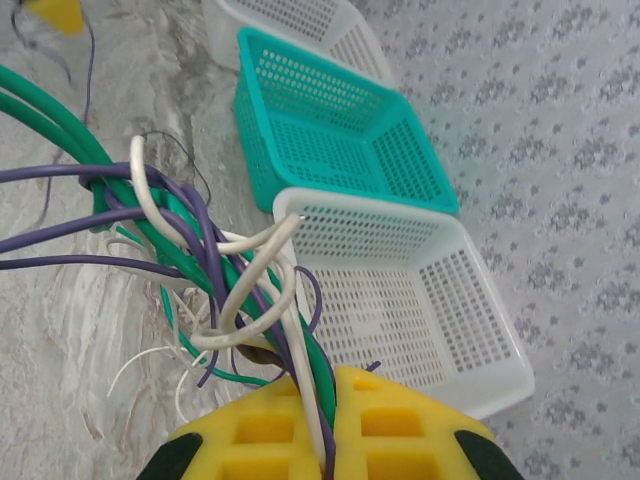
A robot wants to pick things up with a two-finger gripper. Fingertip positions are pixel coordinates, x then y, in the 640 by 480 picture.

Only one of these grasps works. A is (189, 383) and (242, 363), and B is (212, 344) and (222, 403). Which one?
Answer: B

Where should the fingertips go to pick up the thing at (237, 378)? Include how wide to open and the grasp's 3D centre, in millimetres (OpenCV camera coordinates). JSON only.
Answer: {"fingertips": [[201, 401], [237, 365]], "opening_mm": 48, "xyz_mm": [-95, 134, 366]}

